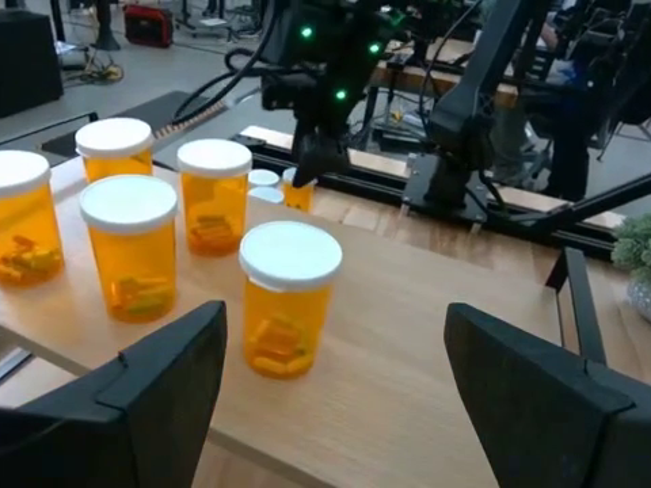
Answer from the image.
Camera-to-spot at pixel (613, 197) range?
Approximately 61.4 cm.
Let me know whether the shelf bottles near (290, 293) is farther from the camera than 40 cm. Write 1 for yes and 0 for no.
0
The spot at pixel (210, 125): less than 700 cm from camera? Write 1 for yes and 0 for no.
1
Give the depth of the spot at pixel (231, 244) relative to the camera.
Approximately 29.3 cm.
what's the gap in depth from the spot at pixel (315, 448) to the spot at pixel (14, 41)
Approximately 248.8 cm.
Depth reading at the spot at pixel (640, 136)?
Approximately 354.7 cm.
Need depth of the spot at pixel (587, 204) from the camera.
Approximately 63.2 cm.
